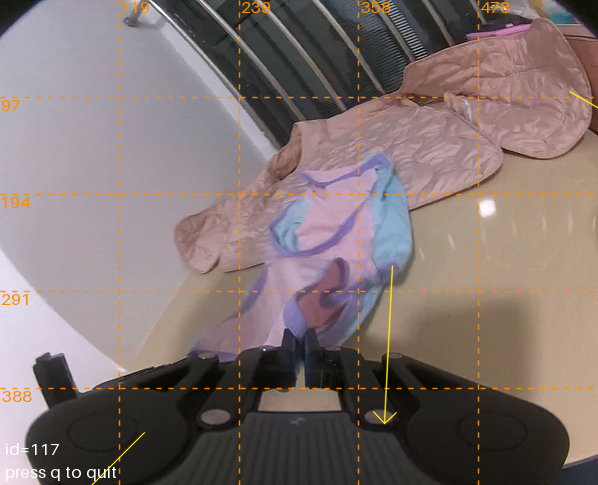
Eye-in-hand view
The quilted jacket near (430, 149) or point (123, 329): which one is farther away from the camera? Point (123, 329)
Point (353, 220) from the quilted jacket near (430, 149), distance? 7.2 inches
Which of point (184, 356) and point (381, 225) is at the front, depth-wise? Point (381, 225)
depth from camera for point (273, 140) 34.7 inches
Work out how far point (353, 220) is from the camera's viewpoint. 13.6 inches
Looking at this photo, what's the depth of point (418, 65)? 17.1 inches
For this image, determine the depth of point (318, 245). 13.9 inches
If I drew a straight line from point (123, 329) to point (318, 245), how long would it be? 18.9 inches
